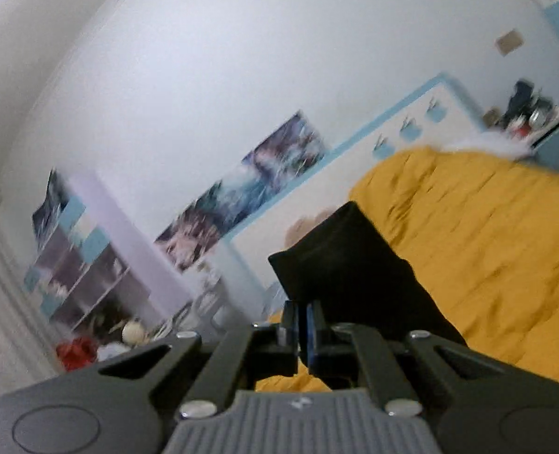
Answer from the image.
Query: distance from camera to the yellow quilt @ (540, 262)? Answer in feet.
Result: I'd estimate 1.5 ft.
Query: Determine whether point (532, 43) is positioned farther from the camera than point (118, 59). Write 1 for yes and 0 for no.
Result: 0
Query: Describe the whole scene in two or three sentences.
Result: A tilted view shows a bedroom with a bed covered in yellow fabric and a white headboard with blue trim. A dark piece of cloth is at the tips of a black gripper in the foreground. Shelves with assorted items stand on the left, and colorful pictures hang on the pale wall.
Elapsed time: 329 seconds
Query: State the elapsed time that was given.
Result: The elapsed time is 329 seconds.
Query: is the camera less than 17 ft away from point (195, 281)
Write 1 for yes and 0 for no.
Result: 1
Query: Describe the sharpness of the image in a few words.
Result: Soft and somewhat blurry.
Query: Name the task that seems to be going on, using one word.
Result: Folding
